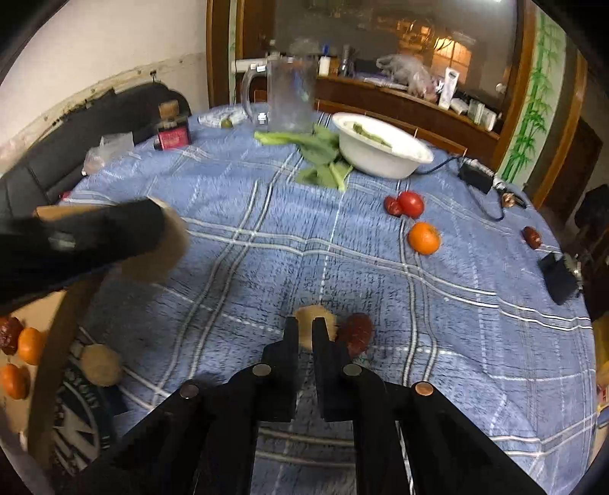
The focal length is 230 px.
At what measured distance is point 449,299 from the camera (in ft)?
0.572

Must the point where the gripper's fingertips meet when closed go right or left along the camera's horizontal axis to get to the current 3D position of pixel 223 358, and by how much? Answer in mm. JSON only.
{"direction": "left", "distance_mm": 50}

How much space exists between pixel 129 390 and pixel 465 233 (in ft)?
1.202

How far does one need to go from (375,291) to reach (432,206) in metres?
0.181

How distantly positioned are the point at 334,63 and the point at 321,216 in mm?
912

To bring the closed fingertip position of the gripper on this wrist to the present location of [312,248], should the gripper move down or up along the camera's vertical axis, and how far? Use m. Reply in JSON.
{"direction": "up", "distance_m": 0.049}

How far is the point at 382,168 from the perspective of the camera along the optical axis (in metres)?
0.269

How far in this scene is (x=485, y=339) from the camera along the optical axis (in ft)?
0.489

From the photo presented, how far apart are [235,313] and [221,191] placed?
14.1cm

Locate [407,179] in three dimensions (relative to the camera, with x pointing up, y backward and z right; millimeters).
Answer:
(120, -298, 155)

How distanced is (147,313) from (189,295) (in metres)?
0.038

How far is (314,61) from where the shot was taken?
0.256 metres

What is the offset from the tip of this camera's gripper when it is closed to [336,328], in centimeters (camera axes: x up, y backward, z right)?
(-0.6, -1.6, 2.2)

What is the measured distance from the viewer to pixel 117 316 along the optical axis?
0.142m

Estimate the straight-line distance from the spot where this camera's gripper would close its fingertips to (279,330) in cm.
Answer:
2.9

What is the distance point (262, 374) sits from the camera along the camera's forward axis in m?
0.076

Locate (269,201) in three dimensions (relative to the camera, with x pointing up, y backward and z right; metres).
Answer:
(0.062, -0.231, -0.031)

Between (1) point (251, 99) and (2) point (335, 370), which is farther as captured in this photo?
(1) point (251, 99)

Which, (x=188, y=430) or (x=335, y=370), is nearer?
(x=188, y=430)

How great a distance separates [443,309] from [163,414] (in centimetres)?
19.8

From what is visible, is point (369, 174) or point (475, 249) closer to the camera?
point (475, 249)

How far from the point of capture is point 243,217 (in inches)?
8.71

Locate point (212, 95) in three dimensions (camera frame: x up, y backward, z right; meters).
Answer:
(1.007, -1.064, -0.531)

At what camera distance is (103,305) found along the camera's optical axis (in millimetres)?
143

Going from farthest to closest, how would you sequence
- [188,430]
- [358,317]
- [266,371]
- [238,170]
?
[238,170], [358,317], [266,371], [188,430]

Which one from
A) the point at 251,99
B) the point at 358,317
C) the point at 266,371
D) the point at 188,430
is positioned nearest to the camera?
the point at 188,430

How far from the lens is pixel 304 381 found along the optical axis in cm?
13.0
